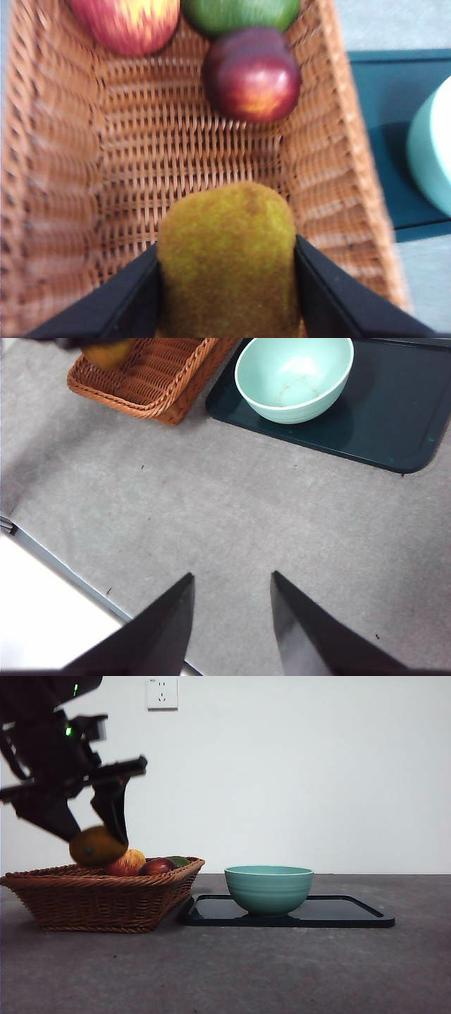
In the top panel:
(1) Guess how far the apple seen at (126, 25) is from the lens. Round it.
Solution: roughly 20 centimeters
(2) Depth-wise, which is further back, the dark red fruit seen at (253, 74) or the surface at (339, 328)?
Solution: the dark red fruit seen at (253, 74)
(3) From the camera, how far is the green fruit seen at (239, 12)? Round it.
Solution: roughly 21 centimeters
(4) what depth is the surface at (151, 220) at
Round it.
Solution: roughly 21 centimeters
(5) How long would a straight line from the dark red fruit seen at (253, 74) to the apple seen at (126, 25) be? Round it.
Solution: roughly 8 centimeters
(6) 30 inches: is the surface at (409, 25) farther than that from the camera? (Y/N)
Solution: N
